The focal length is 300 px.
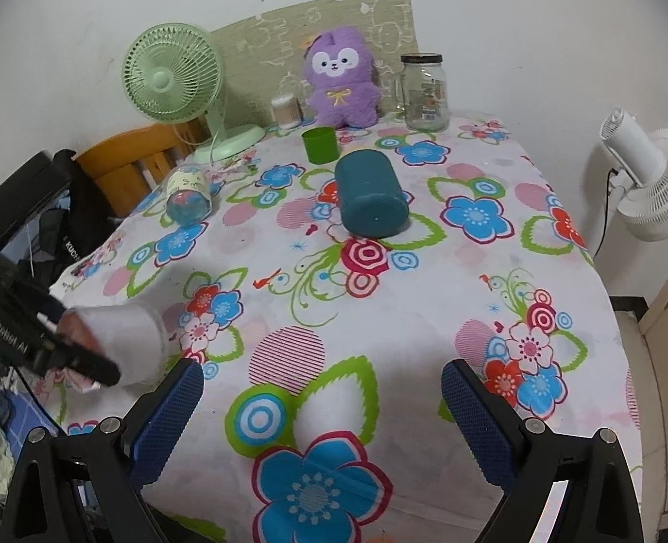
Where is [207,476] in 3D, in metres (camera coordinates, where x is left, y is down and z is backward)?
(0.084, 0.138, -0.153)

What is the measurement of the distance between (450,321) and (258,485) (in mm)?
176

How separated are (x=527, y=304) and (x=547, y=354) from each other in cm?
4.7

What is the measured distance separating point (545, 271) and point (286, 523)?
0.919 ft

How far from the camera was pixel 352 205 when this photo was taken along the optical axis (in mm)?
263

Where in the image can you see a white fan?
(655, 183)

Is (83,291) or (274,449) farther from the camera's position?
(83,291)

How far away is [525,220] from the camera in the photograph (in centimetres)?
27.2

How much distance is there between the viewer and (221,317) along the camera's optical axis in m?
0.254

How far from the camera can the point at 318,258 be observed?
28.5cm

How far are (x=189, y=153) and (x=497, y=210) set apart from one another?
745 mm

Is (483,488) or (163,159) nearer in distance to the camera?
(483,488)

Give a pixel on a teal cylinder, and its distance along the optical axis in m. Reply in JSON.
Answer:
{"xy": [370, 196], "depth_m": 0.257}

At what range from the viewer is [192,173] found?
1.223 feet

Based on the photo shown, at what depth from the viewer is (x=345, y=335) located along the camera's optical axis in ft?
0.723

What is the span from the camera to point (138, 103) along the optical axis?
436 mm

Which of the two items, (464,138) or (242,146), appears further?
(242,146)

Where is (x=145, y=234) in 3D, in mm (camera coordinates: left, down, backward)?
(298, -61, -406)

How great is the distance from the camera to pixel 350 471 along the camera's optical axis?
0.149 m

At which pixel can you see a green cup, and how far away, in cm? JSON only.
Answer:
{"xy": [320, 145], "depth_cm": 41.6}
